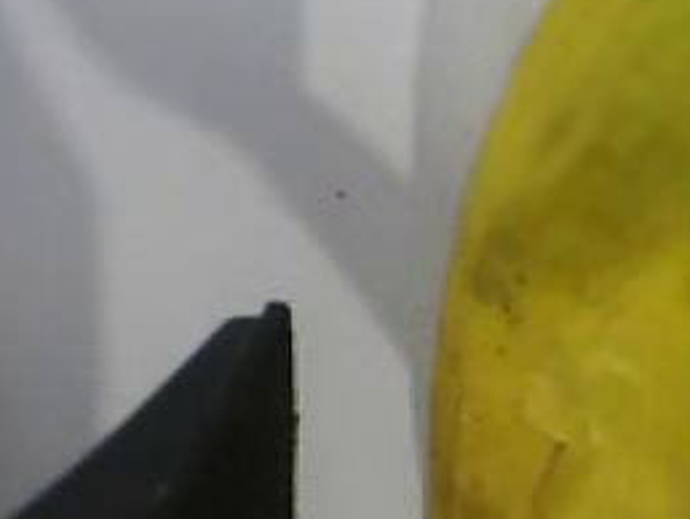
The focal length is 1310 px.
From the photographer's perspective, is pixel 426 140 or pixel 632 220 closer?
pixel 632 220

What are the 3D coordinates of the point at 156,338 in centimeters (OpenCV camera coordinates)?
(-2.4, 1.0, 17.8)

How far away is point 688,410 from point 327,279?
58 mm

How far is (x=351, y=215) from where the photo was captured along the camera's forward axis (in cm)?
16.7

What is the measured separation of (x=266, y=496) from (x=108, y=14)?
80mm

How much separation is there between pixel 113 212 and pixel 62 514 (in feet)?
0.30

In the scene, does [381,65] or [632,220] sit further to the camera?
[381,65]

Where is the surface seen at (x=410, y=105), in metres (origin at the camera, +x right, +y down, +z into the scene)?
(0.008, -0.019, 0.162)

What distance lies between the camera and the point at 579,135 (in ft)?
0.39

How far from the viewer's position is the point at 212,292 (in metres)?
0.17

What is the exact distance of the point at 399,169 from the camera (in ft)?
0.54

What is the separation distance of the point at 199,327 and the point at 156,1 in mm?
42

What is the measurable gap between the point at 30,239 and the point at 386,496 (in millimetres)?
57

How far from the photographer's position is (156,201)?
174mm

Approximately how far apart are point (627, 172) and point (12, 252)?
93 millimetres

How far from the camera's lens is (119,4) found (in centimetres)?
17.0

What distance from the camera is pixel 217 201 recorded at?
172mm

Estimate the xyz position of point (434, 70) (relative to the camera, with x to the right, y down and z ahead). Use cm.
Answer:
(1.1, -2.3, 16.0)

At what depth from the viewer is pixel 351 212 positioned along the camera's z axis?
16.7 centimetres

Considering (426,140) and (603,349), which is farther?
(426,140)

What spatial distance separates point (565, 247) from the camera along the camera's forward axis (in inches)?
4.77
